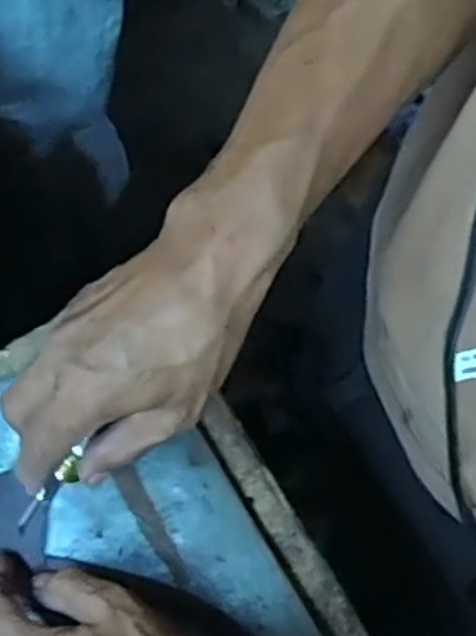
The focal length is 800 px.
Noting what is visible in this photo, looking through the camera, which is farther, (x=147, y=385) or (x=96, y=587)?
(x=96, y=587)

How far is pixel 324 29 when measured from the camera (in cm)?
35.1

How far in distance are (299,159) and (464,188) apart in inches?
3.17

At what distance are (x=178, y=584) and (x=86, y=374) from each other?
144 millimetres

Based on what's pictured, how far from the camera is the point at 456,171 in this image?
1.242 feet

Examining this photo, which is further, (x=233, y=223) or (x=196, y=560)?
(x=196, y=560)

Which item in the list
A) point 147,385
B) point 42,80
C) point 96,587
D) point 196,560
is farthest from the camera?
point 42,80

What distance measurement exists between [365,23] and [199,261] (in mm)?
119

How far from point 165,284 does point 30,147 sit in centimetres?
86.7

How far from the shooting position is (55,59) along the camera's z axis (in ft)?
3.531

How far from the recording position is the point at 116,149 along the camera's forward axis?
3.989ft

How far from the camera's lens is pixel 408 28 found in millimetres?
349

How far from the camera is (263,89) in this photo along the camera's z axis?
35.4 cm

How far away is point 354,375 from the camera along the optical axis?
1.758ft

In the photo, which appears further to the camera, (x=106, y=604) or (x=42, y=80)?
(x=42, y=80)

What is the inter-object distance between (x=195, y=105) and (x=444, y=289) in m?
1.320

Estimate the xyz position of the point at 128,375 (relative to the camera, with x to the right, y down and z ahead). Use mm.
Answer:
(-46, 24, 331)

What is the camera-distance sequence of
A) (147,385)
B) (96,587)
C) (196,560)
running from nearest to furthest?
(147,385) → (96,587) → (196,560)

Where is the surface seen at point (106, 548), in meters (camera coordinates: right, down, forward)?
(-0.070, 0.122, 0.413)

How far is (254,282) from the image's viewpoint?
13.37 inches

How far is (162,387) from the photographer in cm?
33.6

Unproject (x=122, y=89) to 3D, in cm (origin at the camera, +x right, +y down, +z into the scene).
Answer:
(-22.6, -43.9, 158.2)

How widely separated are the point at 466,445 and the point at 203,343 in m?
0.158
